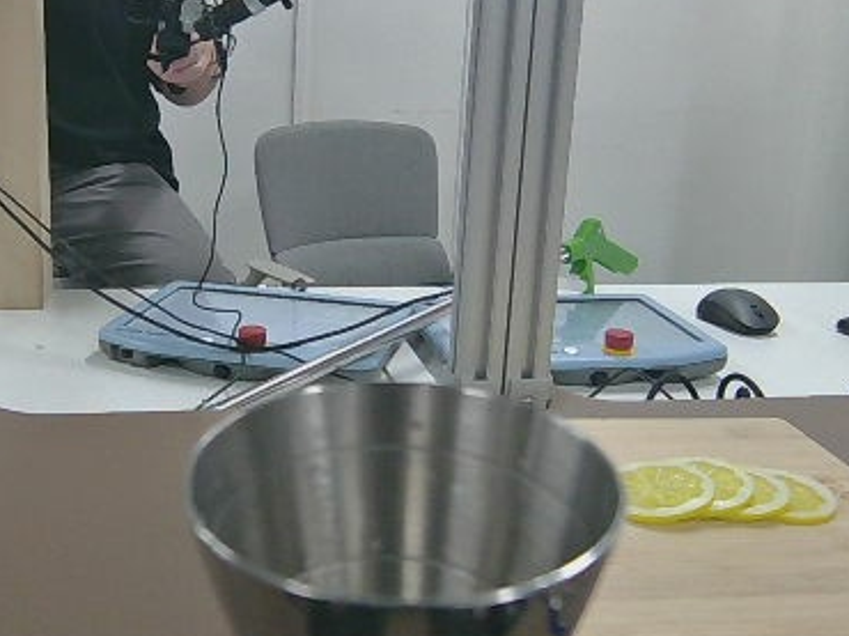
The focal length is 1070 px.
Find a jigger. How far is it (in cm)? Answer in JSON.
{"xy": [407, 540], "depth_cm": 21.2}
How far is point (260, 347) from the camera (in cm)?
104.4
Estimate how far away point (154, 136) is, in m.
1.726
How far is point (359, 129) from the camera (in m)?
2.217
